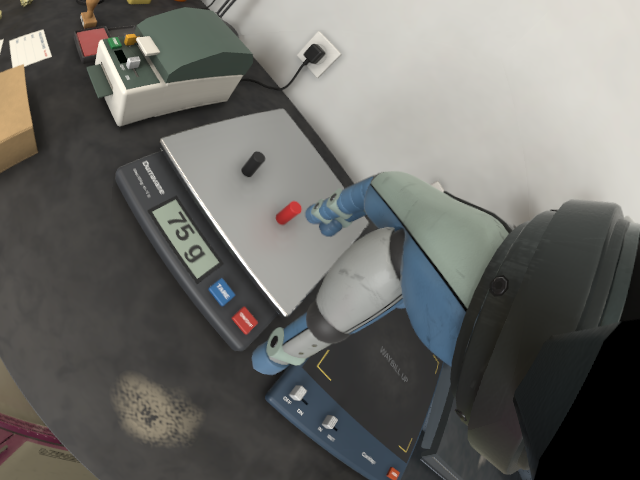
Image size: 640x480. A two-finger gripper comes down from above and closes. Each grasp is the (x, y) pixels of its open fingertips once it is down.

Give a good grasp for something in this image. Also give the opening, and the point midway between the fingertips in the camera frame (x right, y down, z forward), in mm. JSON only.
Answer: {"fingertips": [[237, 160], [261, 176]], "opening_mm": 40, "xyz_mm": [-96, -97, 346]}

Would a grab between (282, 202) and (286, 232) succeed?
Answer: Yes

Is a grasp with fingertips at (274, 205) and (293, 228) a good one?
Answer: Yes

